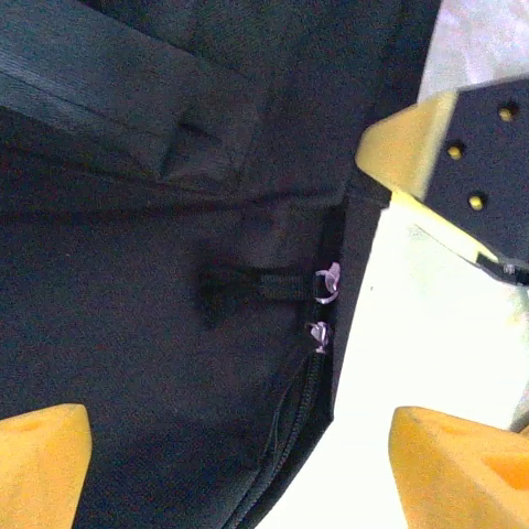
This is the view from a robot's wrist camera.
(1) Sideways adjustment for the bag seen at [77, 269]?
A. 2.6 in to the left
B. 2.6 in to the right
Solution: A
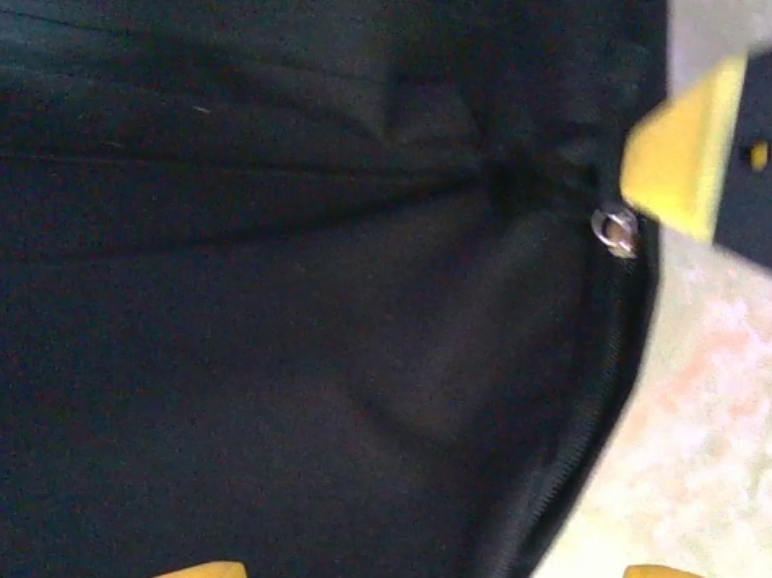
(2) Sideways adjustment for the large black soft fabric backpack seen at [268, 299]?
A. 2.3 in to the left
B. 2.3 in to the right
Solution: A
